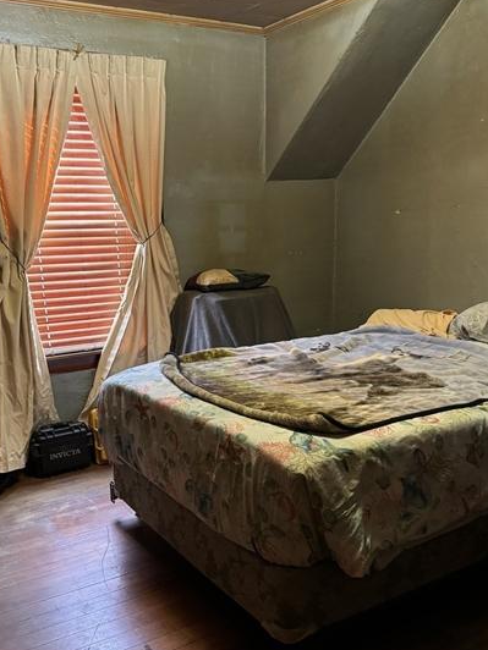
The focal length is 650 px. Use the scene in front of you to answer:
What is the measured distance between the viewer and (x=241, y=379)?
2.61 meters

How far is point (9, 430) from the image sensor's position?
3.47 metres

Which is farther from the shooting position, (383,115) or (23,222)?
(383,115)

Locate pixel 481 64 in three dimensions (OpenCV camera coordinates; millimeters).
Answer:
(1293, -1419, 3590)

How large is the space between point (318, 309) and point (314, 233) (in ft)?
1.80

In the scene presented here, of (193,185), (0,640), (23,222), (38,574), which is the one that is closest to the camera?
(0,640)

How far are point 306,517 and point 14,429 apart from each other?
221 cm

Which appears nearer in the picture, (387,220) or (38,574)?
(38,574)

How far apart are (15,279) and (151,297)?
0.81 metres

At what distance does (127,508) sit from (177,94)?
247cm

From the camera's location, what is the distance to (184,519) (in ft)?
7.80

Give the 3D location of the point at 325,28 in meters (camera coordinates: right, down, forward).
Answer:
(0.47, -1.70, 3.81)

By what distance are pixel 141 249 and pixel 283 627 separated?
8.41 ft

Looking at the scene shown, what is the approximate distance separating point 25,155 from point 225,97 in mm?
1380

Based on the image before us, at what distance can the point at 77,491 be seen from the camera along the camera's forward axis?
11.2 ft

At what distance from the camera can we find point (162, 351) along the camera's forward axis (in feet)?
13.2

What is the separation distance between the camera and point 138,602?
7.79 feet

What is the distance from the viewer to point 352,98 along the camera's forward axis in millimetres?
4033

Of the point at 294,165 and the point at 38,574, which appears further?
the point at 294,165

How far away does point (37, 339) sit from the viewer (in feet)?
11.8

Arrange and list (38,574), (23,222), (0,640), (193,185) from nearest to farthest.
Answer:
(0,640) < (38,574) < (23,222) < (193,185)

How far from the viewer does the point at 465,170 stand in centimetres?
373

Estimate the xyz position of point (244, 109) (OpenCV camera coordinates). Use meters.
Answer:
(0.00, -1.40, 4.28)
